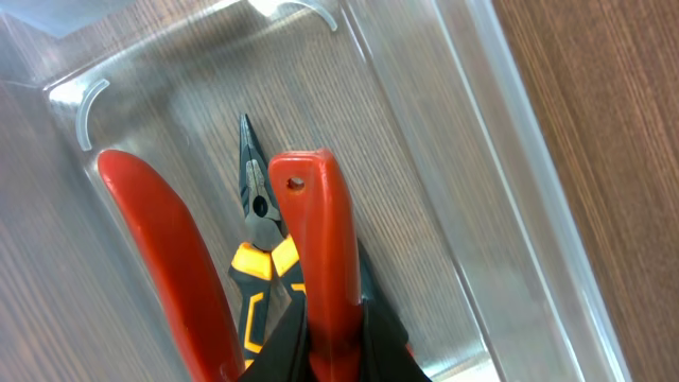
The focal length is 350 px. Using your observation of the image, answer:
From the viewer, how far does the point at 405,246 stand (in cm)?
18.3

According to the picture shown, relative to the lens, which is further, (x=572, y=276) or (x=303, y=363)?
(x=572, y=276)

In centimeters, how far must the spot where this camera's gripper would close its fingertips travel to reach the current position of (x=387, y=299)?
9.9

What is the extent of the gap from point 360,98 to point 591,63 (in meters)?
0.118

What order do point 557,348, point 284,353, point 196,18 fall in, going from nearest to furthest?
point 284,353
point 196,18
point 557,348

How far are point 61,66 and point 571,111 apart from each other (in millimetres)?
261

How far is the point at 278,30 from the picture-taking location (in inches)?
6.68

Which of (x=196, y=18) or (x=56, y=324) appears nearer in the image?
(x=196, y=18)

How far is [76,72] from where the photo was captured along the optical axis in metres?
0.173

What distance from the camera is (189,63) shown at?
0.565 ft

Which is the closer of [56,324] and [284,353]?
[284,353]

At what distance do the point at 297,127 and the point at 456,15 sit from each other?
9.6 centimetres

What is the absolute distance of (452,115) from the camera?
0.572ft

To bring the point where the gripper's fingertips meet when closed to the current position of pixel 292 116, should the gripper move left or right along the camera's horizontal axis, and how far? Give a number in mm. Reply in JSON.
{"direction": "left", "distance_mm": 22}

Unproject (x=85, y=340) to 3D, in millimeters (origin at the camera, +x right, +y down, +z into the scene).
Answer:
(-141, 85, 192)

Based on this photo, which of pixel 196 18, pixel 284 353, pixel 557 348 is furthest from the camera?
pixel 557 348

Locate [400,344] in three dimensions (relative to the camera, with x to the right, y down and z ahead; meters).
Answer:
(0.013, 0.030, 0.067)

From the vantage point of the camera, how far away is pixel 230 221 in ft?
0.598

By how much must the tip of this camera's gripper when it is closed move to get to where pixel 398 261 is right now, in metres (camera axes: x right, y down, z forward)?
(0.033, 0.003, 0.089)

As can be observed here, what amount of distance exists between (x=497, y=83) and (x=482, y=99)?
0.011 metres

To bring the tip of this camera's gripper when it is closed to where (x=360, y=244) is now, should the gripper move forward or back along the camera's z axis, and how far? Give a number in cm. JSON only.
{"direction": "forward", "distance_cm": 8.8}

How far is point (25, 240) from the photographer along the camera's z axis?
0.185 metres

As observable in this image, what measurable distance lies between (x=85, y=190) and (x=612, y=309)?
0.292 metres

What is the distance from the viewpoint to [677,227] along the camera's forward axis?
181 mm

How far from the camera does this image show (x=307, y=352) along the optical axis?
0.249 ft

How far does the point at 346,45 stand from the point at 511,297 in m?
0.160

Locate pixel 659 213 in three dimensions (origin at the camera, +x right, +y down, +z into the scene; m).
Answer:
(0.171, 0.013, 0.180)
